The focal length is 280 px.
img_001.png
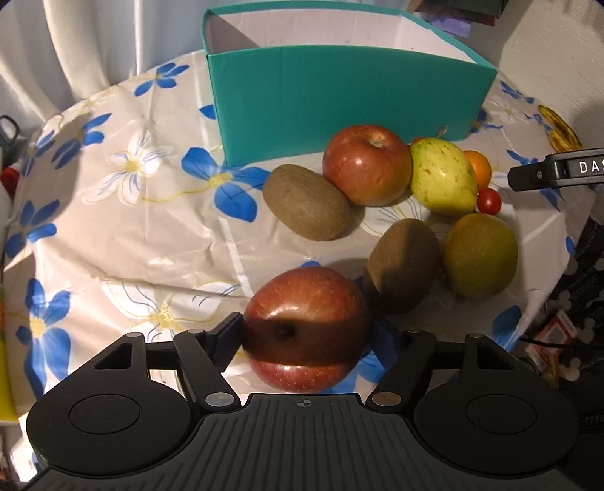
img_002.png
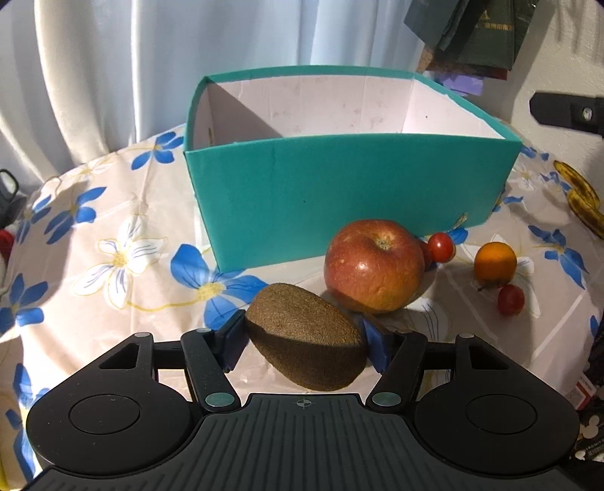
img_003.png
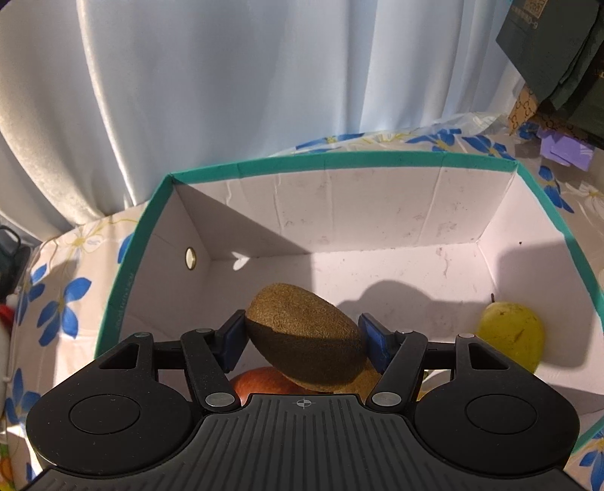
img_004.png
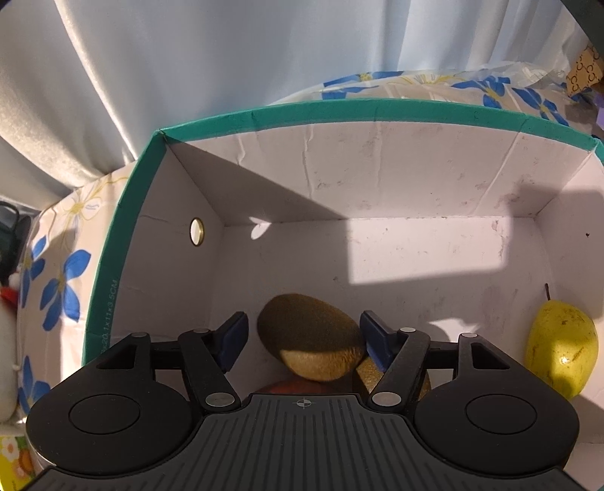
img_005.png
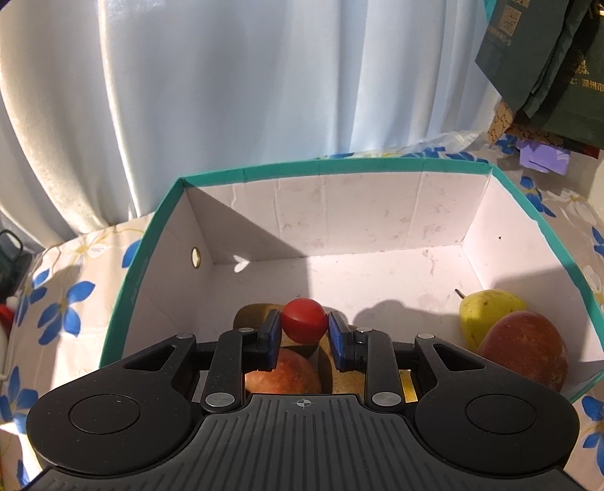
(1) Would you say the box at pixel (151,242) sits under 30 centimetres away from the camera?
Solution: yes
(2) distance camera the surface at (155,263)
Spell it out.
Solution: seventeen centimetres
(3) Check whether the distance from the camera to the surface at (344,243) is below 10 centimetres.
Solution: no
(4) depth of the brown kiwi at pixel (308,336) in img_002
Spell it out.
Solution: twelve centimetres
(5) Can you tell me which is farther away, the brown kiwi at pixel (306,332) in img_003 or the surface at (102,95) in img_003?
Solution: the surface at (102,95) in img_003
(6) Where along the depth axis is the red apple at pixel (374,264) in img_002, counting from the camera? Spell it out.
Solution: sixteen centimetres
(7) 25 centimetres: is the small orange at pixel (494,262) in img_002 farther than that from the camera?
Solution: no
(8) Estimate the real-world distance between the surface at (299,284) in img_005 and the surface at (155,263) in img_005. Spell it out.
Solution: fourteen centimetres
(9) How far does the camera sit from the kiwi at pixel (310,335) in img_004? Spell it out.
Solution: fourteen centimetres
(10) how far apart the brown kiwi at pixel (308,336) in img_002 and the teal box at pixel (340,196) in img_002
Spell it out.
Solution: ten centimetres
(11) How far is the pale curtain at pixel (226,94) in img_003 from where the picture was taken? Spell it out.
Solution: twenty-nine centimetres
